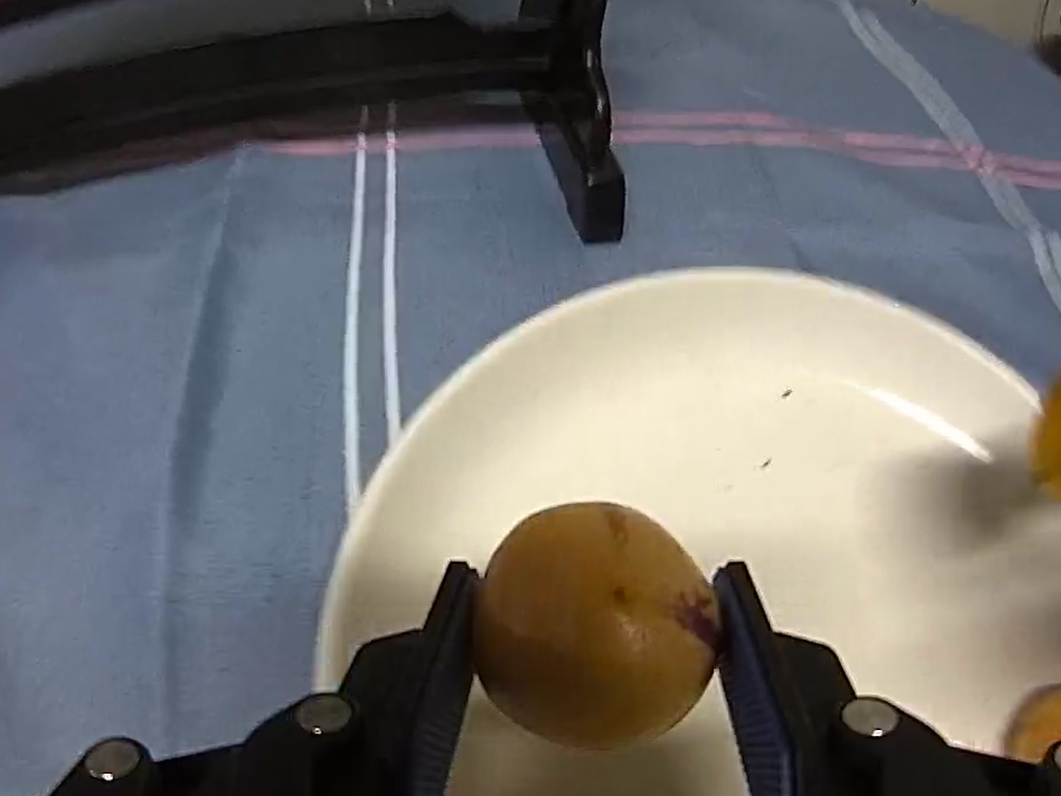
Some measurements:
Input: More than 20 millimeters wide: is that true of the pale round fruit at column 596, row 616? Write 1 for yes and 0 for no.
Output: 1
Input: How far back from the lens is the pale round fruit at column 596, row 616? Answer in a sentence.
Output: The z-distance from the camera to the pale round fruit at column 596, row 616 is 99 millimeters.
